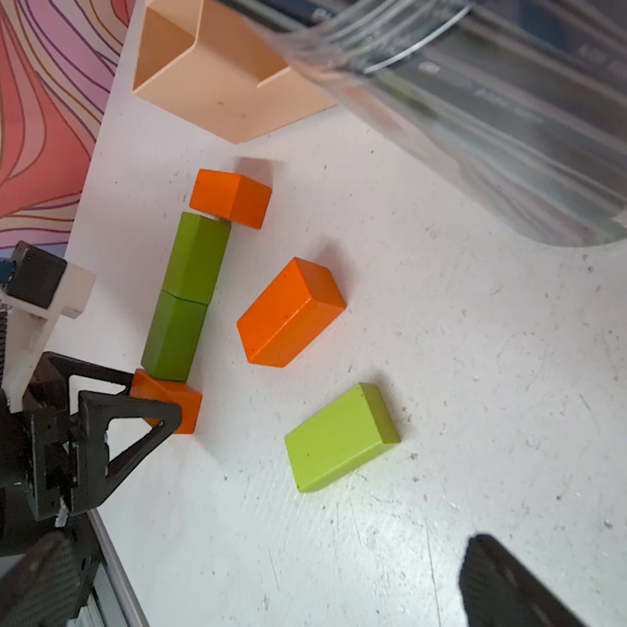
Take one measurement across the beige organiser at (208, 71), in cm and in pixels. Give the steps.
Actual size ≈ 12.8 cm
Opposite edges: (143, 30), (303, 117)
Size in the image = √((303 - 143)² + (117 - 30)²) = 182 px
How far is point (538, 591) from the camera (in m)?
0.075
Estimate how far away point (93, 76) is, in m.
0.663
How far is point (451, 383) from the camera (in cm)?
21.2
